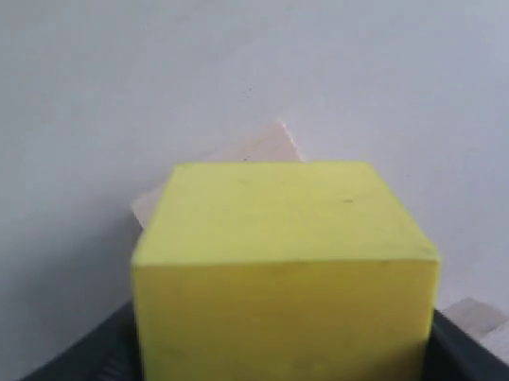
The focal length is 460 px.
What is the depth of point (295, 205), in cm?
10.2
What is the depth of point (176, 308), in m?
0.08
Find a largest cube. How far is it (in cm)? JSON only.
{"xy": [286, 278], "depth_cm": 8.1}
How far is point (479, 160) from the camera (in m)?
0.31
